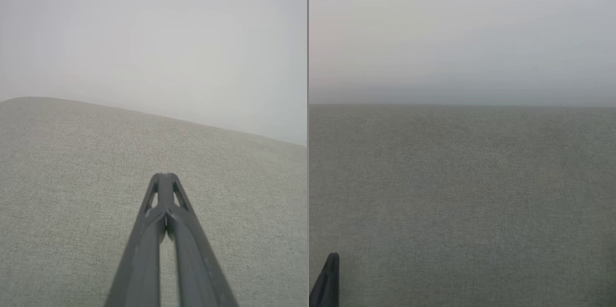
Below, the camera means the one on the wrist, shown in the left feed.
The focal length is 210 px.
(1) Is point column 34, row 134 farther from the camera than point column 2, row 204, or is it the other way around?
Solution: Point column 34, row 134.
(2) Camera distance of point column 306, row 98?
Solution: 25.9 inches.
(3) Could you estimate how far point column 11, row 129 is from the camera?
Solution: 14.2 inches.
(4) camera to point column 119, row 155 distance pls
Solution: 12.8 inches.
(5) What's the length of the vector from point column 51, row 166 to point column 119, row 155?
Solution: 3.6 inches.
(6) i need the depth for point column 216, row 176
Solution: 12.4 inches.
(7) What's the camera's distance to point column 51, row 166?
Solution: 11.3 inches.
